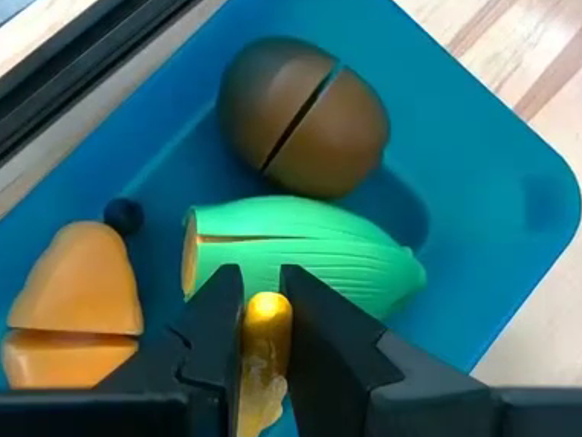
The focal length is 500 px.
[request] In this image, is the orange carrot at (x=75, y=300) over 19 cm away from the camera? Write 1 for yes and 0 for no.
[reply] 0
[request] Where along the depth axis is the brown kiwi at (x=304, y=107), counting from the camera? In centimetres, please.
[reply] 17.0 cm.
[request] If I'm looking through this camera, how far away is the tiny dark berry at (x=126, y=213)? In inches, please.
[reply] The camera is 7.5 in from the tiny dark berry at (x=126, y=213).
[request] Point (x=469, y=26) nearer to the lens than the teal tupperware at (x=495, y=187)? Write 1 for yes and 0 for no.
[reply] 0
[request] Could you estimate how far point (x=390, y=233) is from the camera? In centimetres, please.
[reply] I'd say 22.2 cm.
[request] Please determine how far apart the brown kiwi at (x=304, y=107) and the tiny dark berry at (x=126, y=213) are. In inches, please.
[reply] Roughly 3.2 in.
